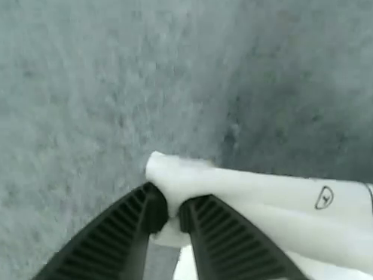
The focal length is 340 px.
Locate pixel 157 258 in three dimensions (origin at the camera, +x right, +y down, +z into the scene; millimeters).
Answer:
(-24, 98, 283)

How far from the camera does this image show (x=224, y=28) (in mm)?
302

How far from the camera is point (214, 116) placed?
0.30 meters

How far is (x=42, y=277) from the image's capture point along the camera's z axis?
82 mm

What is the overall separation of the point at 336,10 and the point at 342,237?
9.41 inches

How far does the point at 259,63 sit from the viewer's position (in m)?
0.30

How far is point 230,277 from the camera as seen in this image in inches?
3.38

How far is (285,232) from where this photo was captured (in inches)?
5.63

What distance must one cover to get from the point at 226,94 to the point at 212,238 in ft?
0.69

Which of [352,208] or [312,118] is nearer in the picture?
[352,208]

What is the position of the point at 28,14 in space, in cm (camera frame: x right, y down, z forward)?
(-13.7, -10.9, 29.5)

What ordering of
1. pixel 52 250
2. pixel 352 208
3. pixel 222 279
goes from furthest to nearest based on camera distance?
1. pixel 52 250
2. pixel 352 208
3. pixel 222 279

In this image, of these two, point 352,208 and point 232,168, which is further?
point 232,168

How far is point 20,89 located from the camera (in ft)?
0.95

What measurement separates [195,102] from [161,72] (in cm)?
4.0

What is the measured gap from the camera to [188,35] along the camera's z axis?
0.984ft

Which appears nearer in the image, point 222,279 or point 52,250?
point 222,279

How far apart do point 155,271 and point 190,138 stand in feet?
0.37

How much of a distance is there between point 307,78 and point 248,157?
89 millimetres

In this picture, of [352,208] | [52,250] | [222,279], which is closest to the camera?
[222,279]

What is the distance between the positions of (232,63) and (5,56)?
0.640 ft

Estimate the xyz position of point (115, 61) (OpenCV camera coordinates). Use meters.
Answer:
(-0.062, -0.069, 0.295)

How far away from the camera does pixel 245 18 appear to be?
0.30 meters
